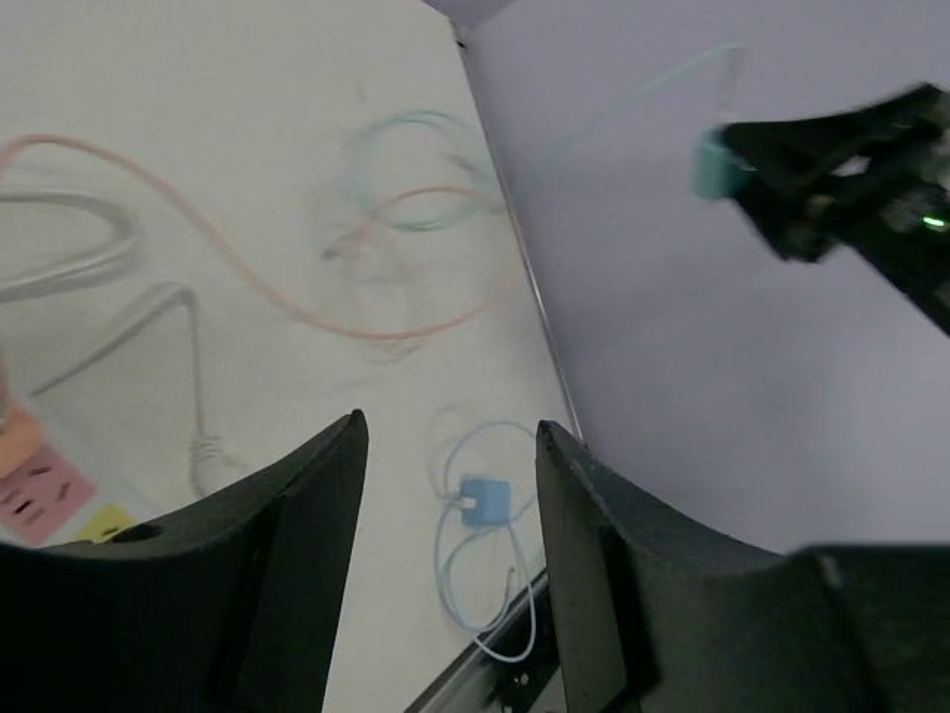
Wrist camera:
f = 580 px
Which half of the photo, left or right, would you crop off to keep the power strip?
right
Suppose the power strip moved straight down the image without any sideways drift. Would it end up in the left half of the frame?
yes
